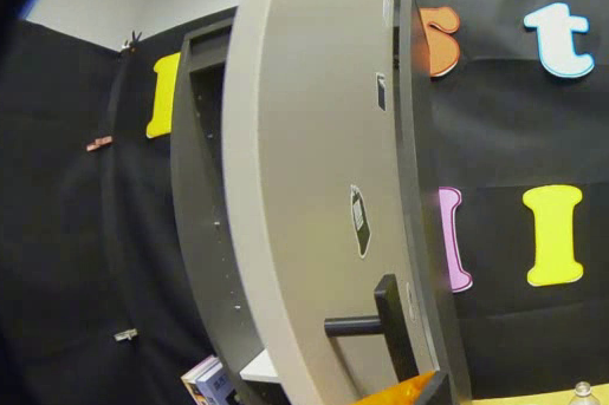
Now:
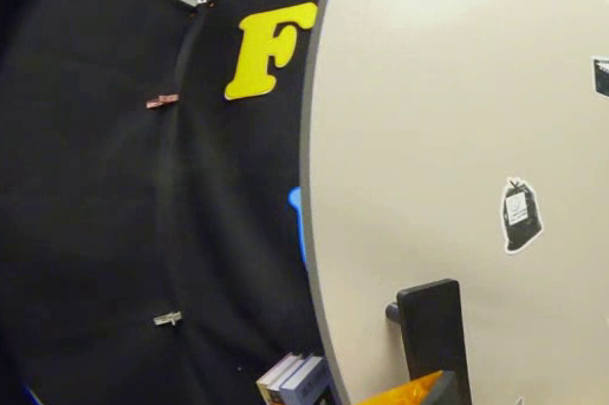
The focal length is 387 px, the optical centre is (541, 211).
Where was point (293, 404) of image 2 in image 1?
[209, 395]
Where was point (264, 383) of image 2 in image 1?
[186, 379]
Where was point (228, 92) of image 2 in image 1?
[149, 131]
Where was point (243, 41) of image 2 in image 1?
[157, 83]
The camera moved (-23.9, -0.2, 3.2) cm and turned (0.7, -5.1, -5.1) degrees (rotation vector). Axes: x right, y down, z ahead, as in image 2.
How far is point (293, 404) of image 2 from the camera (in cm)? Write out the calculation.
Match in image 1: (209, 395)
Lens distortion: too large to triangulate
Depth ~ 48.2 cm
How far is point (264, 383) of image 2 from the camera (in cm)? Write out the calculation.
Match in image 1: (186, 379)
Lens distortion: too large to triangulate
Depth ~ 48.5 cm
